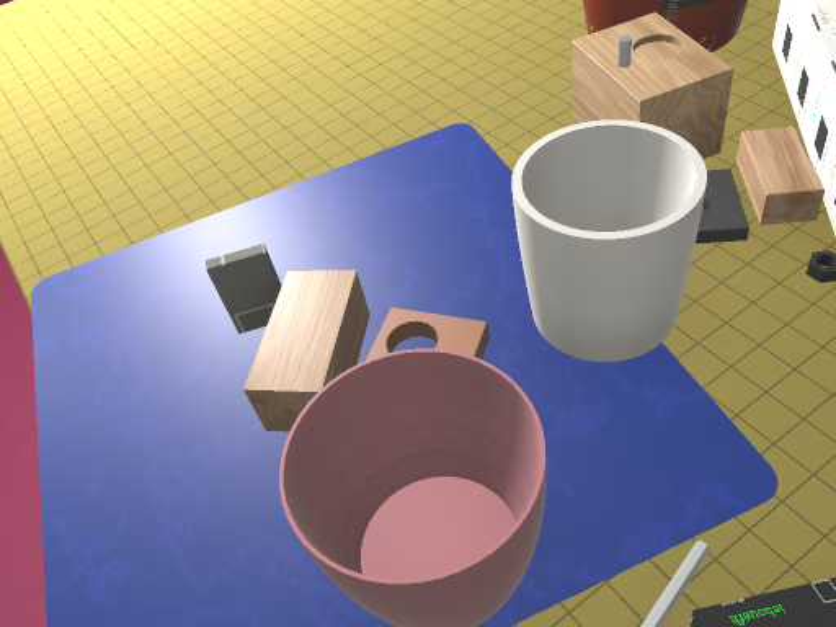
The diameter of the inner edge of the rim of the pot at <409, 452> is 10 centimetres.
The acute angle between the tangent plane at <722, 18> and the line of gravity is 9 deg.
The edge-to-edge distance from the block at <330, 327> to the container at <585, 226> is 9 centimetres.
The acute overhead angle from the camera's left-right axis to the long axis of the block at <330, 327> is 81 deg.
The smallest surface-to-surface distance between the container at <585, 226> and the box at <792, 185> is 7 centimetres.
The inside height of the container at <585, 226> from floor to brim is 9 centimetres.
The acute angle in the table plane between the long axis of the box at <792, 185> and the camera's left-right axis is 87 deg.
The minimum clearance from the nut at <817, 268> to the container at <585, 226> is 7 centimetres.
